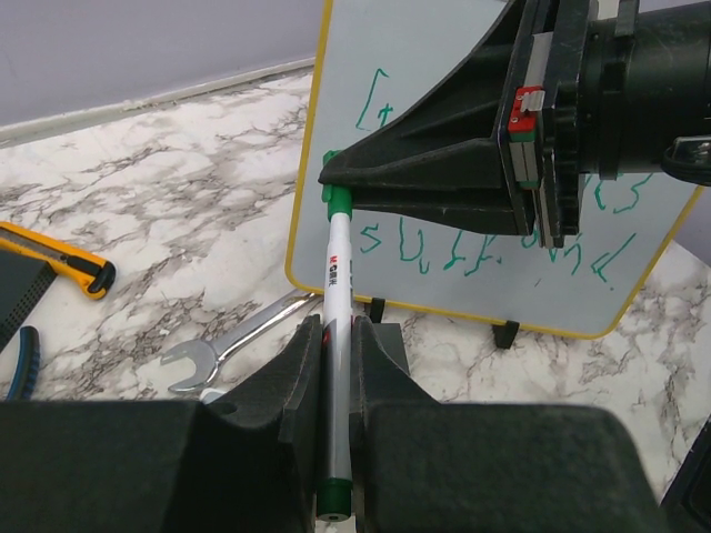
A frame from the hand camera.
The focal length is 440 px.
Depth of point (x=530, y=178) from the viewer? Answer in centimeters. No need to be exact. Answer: 15 cm
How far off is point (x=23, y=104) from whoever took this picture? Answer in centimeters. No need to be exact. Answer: 51 cm
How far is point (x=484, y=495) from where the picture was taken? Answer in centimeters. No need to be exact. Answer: 3 cm
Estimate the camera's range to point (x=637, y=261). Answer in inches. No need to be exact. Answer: 16 in
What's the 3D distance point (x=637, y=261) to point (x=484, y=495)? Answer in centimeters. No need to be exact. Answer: 47 cm
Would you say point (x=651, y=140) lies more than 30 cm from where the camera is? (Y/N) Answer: N
